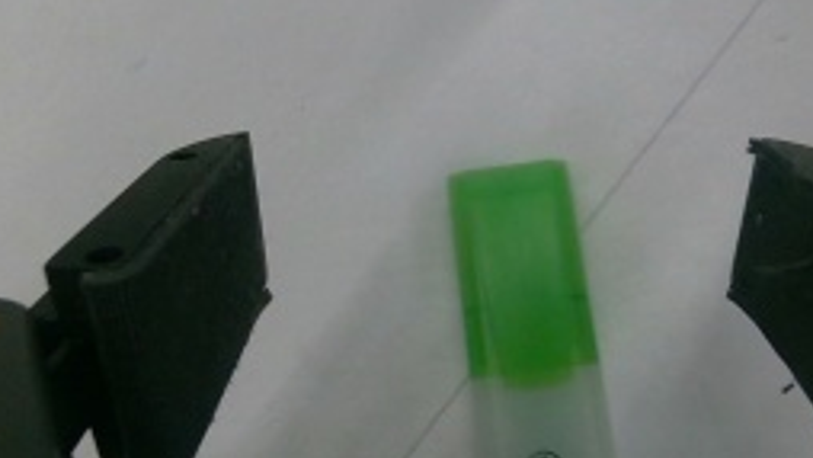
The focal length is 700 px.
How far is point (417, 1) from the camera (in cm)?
15.5
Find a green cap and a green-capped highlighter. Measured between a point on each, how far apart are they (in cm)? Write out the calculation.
Green cap: pixel (516, 251), depth ~ 12.8 cm
Green-capped highlighter: pixel (545, 446), depth ~ 12.1 cm
Offset across the image ~ 3.4 cm
Depth offset = 12.8 - 12.1 = 0.7 cm
Straight-line distance = sqrt(offset across the image**2 + depth offset**2) = sqrt(3.4**2 + 0.7**2) = 3.5 cm
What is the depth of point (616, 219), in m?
0.143
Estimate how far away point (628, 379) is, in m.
0.136
